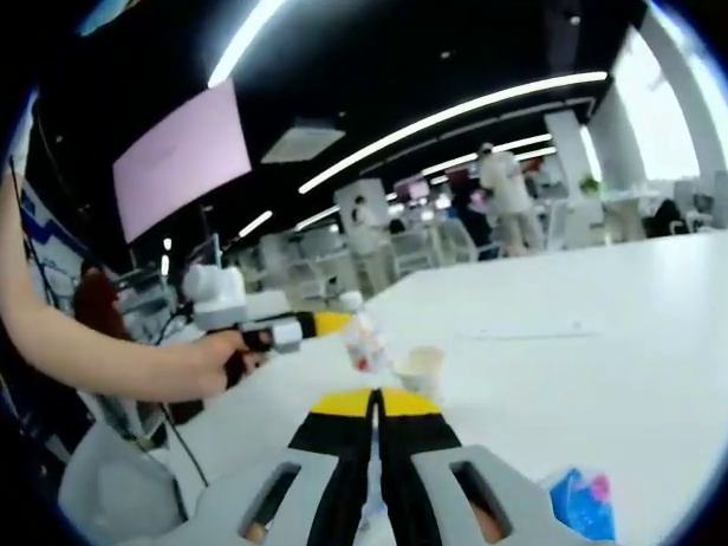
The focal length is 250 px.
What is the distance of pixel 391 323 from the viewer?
679mm

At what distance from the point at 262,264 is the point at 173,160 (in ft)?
15.667

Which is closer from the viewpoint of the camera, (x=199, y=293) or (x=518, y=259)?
(x=199, y=293)

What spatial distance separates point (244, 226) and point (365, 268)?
3036 mm

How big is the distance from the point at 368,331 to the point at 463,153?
18.608ft

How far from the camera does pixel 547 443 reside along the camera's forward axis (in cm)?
16.5

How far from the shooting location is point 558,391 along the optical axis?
0.226 meters

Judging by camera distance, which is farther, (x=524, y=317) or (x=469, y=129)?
(x=469, y=129)

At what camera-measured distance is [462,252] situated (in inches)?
95.32

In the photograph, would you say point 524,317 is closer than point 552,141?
Yes

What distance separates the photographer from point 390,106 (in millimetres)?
3196

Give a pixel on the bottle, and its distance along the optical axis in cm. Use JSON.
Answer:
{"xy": [363, 333], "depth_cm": 34.1}

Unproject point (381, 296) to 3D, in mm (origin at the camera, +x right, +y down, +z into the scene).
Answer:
(68, 91, 986)

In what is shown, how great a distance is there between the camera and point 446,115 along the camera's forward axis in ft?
10.806

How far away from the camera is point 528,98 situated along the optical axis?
3.165m

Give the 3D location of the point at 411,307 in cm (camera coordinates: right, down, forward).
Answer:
(14.4, 10.5, 74.2)

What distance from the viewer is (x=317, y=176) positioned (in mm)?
5082

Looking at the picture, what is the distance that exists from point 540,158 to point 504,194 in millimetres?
3499
